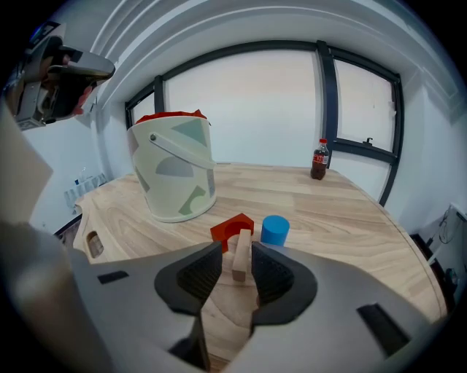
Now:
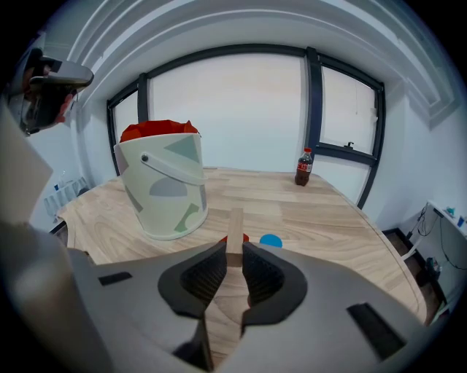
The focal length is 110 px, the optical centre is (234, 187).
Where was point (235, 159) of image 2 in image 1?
[249, 155]
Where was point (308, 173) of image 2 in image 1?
[324, 165]
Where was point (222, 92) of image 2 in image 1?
[235, 89]
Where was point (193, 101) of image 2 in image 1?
[207, 100]
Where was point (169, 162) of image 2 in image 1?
[176, 141]
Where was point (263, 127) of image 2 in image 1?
[278, 122]
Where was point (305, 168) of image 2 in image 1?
[321, 160]
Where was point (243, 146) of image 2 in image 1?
[257, 143]
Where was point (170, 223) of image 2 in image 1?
[175, 204]
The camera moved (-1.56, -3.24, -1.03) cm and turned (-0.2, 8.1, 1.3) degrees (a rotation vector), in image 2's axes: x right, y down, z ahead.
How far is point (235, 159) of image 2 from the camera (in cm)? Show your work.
In image 1: (249, 155)
Lens distortion: small
Without the rotation = (249, 155) rotated by (0.2, -8.1, -1.3) degrees = (233, 155)
Shift in y = 155 − 159 = -4 px, too small to triangulate
Estimated depth ≈ 101.7 cm
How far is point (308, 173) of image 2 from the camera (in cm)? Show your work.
In image 1: (324, 165)
Lens distortion: too large to triangulate
Estimated depth ≈ 40.7 cm
